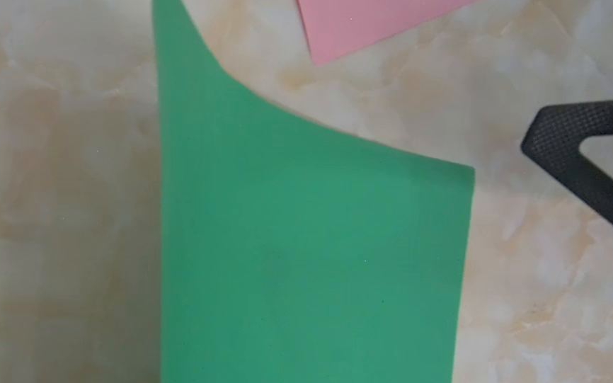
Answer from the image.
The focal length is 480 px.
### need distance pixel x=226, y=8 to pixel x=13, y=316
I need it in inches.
roughly 4.4 inches

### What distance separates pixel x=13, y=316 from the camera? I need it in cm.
Maybe 11.2 centimetres.

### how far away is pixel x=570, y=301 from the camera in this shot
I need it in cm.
26.0 centimetres from the camera.

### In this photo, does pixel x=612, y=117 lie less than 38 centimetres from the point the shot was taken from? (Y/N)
Y

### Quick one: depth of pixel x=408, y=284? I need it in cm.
Looks like 20.0 centimetres.

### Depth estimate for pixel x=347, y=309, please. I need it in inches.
Its depth is about 7.2 inches.

